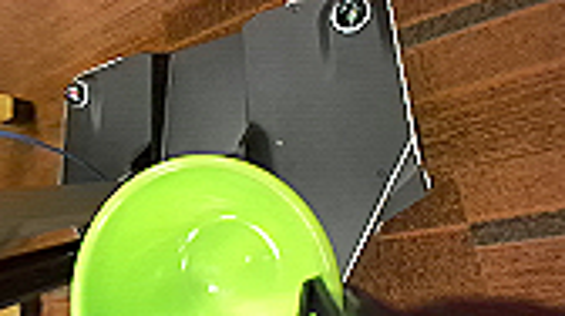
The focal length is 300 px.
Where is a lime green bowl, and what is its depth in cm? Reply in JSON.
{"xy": [206, 247], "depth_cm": 16.9}
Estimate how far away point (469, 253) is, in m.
0.623
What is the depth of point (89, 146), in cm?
58.7
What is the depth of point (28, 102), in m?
1.109
